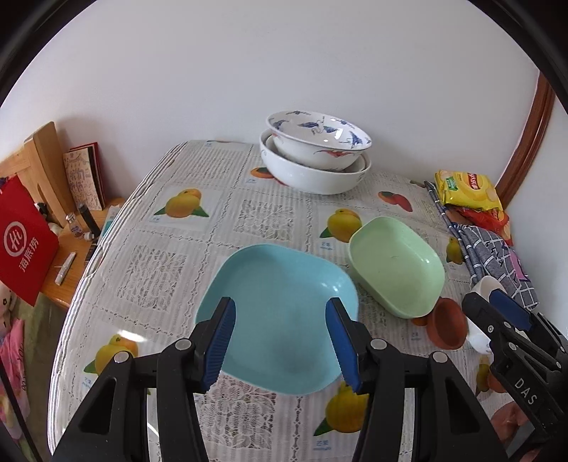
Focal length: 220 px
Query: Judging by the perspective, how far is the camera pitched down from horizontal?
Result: ~47 degrees
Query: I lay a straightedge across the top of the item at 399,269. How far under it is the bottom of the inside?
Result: ~0.028 m
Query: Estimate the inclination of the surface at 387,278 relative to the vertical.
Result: ~90 degrees
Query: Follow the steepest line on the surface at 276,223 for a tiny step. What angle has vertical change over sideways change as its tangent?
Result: ~0 degrees
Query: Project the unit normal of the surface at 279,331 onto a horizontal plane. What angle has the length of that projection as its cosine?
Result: ~88 degrees
